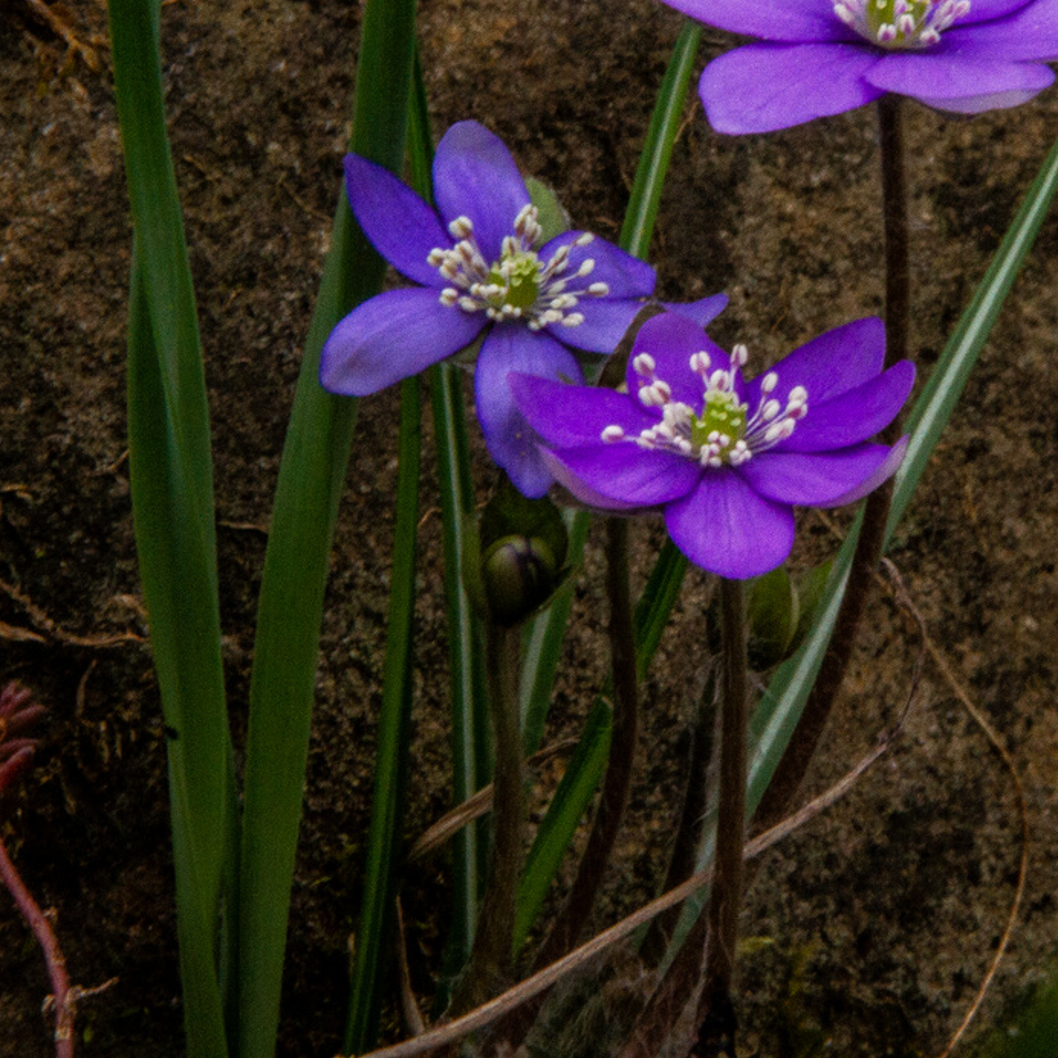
Input: Estimate the distance from the camera to the flower stem at (876, 499). Give it in mm. Answer in a sentence.
Output: From the lens, the flower stem at (876, 499) is about 95 mm away.
